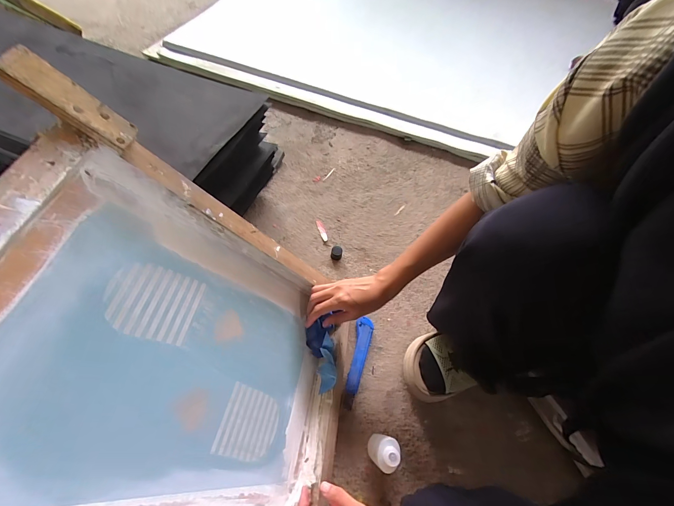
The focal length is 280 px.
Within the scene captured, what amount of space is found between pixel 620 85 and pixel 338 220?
0.530 m

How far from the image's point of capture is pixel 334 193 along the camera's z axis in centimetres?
71.6

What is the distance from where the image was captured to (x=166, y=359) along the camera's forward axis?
11.93 inches

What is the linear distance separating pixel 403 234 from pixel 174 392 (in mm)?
526

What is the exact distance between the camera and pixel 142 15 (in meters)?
1.110

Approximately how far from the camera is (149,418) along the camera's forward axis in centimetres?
27.9

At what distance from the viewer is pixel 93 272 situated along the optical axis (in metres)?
0.269

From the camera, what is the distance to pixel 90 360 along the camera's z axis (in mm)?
253

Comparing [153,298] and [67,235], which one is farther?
[153,298]

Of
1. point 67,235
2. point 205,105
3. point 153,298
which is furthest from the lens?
point 205,105

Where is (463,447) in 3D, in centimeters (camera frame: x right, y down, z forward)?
(20.7, 31.5, 46.2)

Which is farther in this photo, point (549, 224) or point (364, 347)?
point (364, 347)

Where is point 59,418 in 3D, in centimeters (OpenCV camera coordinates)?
(-22.5, 13.4, 23.0)

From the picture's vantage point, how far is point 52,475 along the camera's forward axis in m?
0.222

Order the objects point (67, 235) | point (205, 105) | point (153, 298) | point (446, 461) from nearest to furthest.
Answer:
point (67, 235)
point (153, 298)
point (446, 461)
point (205, 105)

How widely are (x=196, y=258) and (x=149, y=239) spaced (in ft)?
0.179

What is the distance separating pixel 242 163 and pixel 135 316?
0.341 metres

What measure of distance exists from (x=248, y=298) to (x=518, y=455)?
0.503 metres

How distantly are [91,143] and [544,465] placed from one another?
0.740 meters

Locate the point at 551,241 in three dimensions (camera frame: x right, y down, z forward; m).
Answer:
(0.156, -0.008, 0.206)

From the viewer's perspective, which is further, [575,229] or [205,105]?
[205,105]

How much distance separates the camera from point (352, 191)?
0.725 m

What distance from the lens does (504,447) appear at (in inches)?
18.39
